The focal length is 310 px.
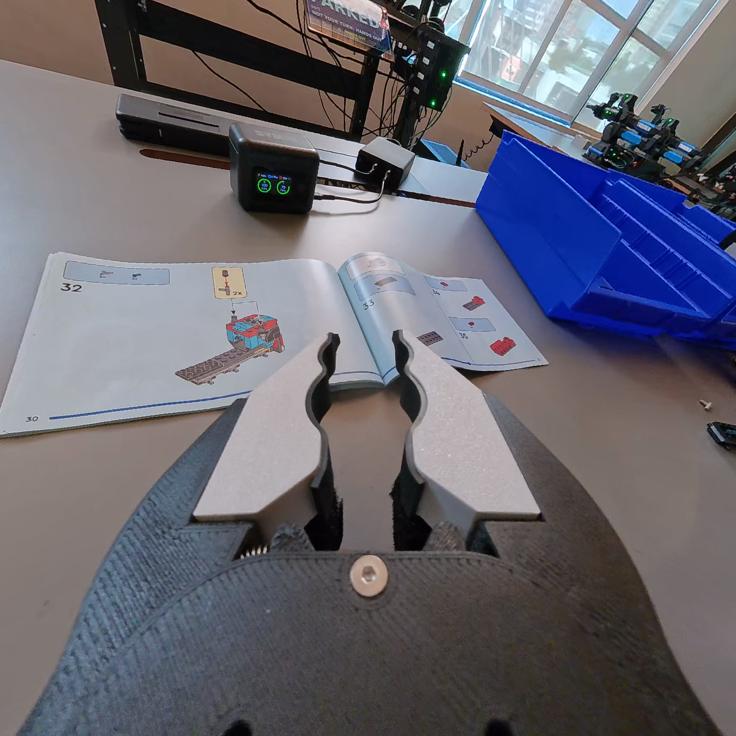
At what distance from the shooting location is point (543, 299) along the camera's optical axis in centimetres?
35.8

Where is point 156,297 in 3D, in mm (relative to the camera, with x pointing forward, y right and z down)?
(206, -141, -47)

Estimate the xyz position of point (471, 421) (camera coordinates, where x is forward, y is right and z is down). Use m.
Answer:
(0.086, 0.029, 0.015)

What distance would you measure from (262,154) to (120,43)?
136.4cm

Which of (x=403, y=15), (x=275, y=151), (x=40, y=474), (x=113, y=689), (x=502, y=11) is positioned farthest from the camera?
(x=502, y=11)

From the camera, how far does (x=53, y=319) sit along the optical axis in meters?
0.17

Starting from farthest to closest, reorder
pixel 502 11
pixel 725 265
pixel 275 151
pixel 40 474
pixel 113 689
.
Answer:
pixel 502 11
pixel 725 265
pixel 275 151
pixel 40 474
pixel 113 689

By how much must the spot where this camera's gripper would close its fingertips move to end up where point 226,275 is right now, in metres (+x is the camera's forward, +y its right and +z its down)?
(0.083, -0.108, -0.055)

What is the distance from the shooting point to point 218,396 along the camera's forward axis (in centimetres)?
17.7

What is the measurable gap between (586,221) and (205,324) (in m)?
0.36

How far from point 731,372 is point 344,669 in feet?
2.05

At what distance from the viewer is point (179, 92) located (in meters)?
1.55

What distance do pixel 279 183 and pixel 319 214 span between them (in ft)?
0.19

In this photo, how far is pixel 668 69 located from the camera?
2.97 metres

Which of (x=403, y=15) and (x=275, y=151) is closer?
(x=275, y=151)

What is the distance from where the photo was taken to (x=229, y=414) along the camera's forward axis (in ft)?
0.29

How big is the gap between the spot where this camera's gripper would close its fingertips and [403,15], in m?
1.73

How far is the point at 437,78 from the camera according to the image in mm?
1148

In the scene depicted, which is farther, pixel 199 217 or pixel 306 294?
pixel 199 217

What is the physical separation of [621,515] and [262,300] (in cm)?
29.7

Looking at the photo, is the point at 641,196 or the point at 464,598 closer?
the point at 464,598

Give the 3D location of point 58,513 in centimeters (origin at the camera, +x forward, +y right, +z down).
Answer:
(12.7, -12.7, 6.0)

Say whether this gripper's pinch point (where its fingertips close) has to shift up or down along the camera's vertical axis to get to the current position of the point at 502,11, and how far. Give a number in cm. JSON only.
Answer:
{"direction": "up", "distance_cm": 254.1}

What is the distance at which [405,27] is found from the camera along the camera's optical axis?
1182mm

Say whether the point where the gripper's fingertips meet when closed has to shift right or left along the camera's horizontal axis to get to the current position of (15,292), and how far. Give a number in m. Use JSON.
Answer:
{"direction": "left", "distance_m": 0.205}

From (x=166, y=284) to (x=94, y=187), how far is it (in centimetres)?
13.2

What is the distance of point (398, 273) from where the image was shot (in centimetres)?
27.2
